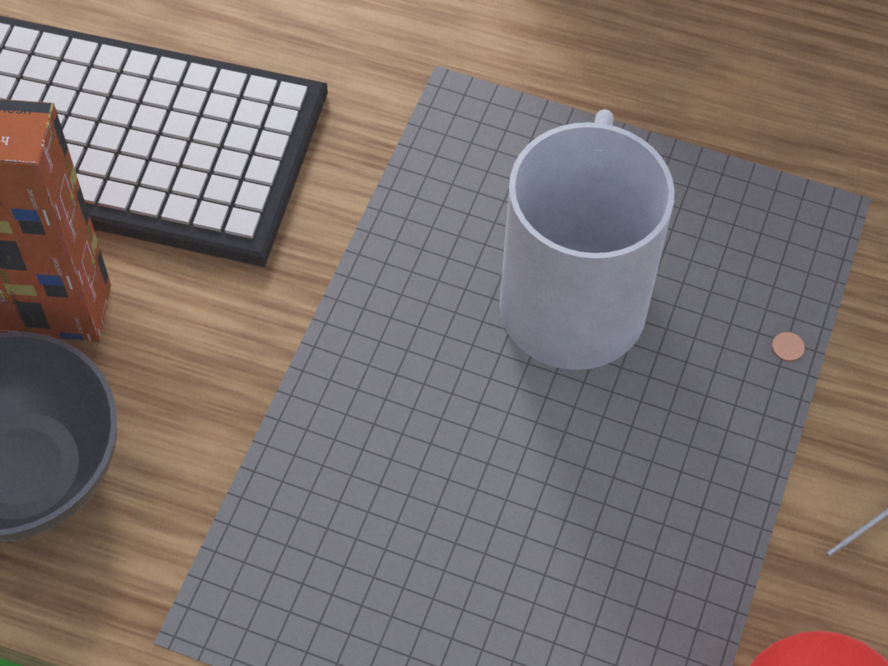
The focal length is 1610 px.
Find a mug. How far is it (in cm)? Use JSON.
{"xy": [584, 212], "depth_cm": 90.2}
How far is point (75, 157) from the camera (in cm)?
94.1
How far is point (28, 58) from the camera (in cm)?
98.2
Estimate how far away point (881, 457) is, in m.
0.870
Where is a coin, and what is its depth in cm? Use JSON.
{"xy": [788, 346], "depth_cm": 90.0}
